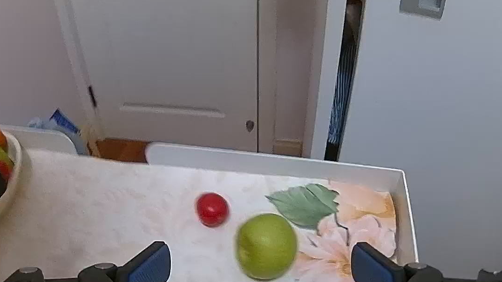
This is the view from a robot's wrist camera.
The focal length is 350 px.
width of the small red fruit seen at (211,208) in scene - 30 millimetres
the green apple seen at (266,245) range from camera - 243 millimetres
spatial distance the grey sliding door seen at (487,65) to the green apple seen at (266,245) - 261 millimetres
